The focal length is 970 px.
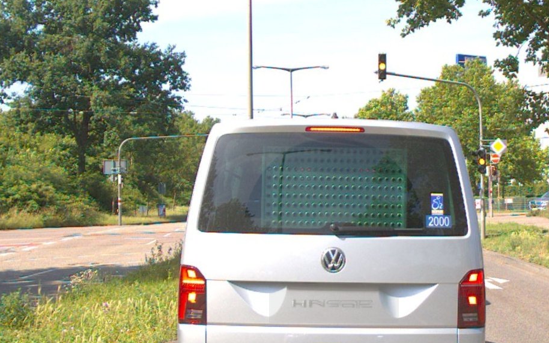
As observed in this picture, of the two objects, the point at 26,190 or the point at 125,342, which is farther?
the point at 26,190

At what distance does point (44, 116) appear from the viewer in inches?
3184

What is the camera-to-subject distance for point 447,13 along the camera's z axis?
25.4 meters

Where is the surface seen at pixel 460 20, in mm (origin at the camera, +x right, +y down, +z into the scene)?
(4828, -3752, 24952)

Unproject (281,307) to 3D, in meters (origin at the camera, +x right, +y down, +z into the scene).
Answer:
(0.04, 0.72, 5.38)

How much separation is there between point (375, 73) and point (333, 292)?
26.9m

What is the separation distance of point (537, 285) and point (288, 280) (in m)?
13.3

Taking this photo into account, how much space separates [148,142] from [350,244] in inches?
2872

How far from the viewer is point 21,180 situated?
5940 cm

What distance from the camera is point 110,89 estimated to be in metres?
77.5

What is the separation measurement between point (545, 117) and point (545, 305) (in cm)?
1376

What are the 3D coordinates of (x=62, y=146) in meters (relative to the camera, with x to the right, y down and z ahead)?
(-17.43, -1.94, 81.66)

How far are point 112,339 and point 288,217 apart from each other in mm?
3764

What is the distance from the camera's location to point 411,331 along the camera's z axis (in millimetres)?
5323

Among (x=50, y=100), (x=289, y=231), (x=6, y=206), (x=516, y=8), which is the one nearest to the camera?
(x=289, y=231)

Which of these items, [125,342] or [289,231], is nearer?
[289,231]

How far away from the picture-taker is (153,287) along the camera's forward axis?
42.7 feet

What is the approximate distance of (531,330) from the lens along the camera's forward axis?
11.4 meters

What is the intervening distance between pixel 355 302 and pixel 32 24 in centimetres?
7769

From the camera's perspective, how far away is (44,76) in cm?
7651

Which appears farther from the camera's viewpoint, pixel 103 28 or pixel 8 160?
pixel 103 28

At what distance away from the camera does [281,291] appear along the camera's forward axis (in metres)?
5.40

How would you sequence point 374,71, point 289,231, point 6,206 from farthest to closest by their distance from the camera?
point 6,206, point 374,71, point 289,231
